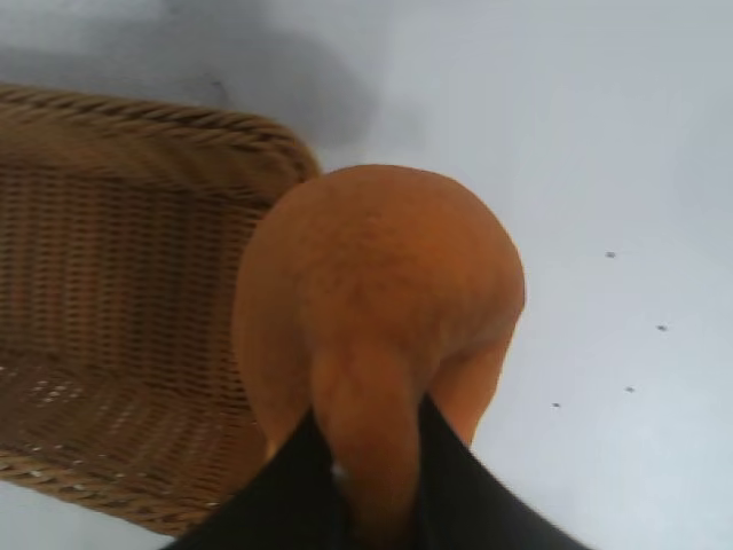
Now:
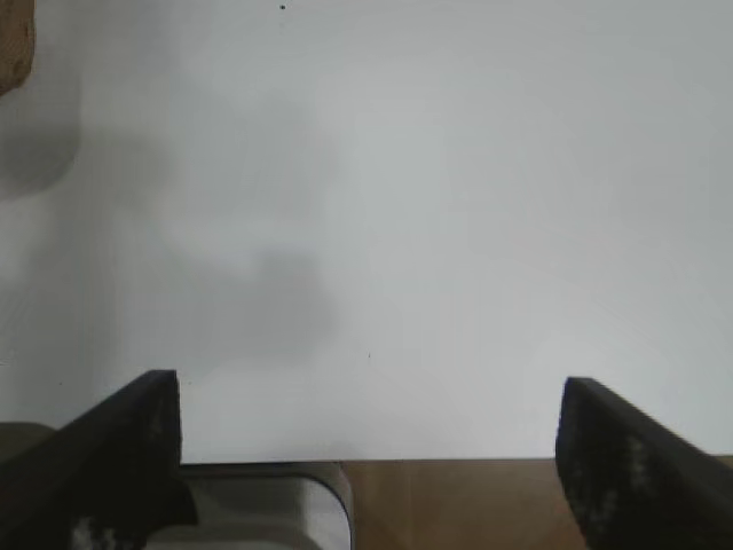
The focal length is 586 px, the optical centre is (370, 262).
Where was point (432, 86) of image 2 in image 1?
out of view
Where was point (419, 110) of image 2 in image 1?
out of view
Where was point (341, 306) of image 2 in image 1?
out of view
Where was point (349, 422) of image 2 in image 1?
out of view
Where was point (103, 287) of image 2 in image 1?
out of view
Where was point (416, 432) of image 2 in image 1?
out of view
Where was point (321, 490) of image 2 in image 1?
out of view
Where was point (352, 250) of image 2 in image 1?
out of view
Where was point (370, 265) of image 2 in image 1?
out of view
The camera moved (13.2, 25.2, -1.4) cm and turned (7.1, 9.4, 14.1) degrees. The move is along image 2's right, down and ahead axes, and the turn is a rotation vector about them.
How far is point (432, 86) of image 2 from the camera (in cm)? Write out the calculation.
In image 1: out of view, so can't triangulate
Estimated depth ≈ 32.0 cm
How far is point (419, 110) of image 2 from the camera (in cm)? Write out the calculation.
In image 1: out of view, so can't triangulate
Estimated depth ≈ 32.0 cm
